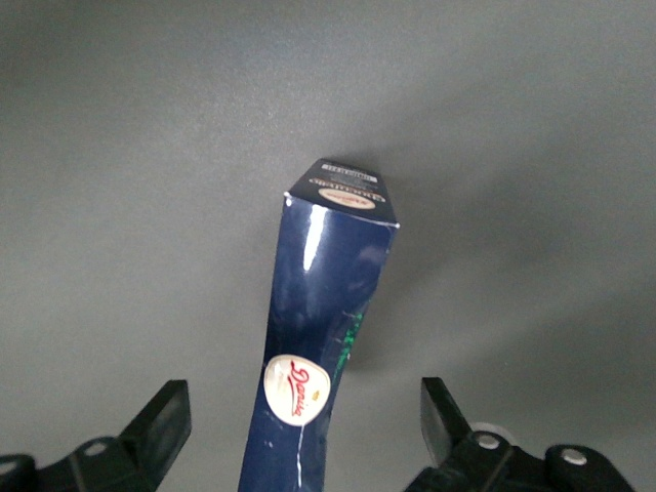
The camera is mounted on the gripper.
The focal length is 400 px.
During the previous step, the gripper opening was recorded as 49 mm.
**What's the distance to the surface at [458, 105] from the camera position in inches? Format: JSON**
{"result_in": 7.8}

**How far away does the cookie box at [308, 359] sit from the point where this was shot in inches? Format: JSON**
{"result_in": 5.4}

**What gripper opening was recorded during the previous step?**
49 mm

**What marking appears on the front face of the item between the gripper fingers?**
A round, pale logo with red lettering

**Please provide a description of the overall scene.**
A tall, dark blue package with glossy sides lies on a plain grey surface. Two black gripper fingers are visible at the lower left and lower right, on either side of the package. Soft shadows fall across the surface to the right.

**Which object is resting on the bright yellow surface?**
The surface is grey rather than yellow, and a dark blue package rests on it.

